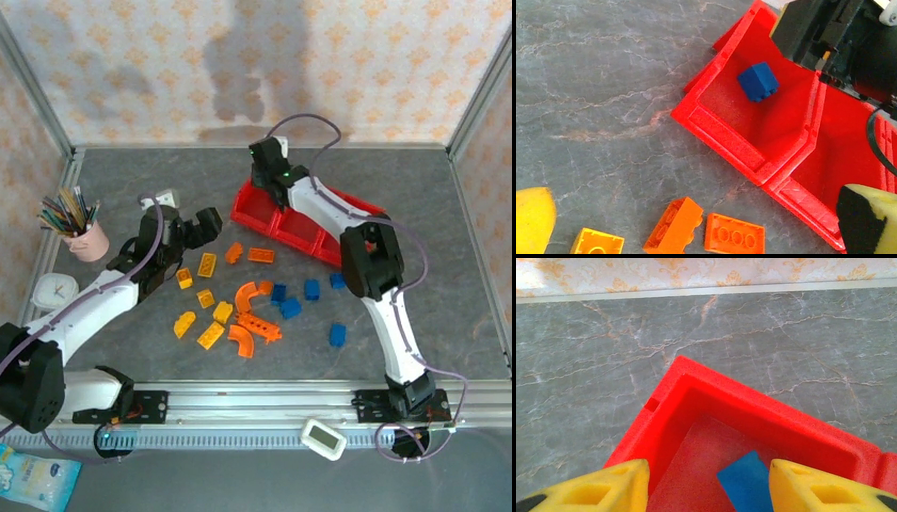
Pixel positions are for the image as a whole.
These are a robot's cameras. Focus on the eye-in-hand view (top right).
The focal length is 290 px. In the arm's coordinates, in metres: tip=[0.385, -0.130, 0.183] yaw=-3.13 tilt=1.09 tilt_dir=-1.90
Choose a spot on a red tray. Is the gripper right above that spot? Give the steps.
Red tray: pixel (723, 133)
Spot straight below the gripper: (581, 235)
Gap right in the image ≈ 0.112 m
Gap up in the image ≈ 0.093 m
Image right, in the arm's axes = (cos(yaw), sin(yaw)) = (cos(-3.13), sin(-3.13)) = (-1.000, -0.012)
Image up, in the arm's axes = (-sin(yaw), cos(yaw)) = (0.012, -1.000)
Move = gap right · image right + gap up · image up = 0.112 · (-1.000, -0.012) + 0.093 · (0.012, -1.000) = (-0.111, -0.094) m
Target = tip + move = (0.385, -0.130) + (-0.111, -0.094) = (0.274, -0.224) m
Distance to move = √((-0.111)² + (-0.094)²) = 0.145 m
Lined up (within 0.02 m)? 0.145 ≥ 0.02, so no
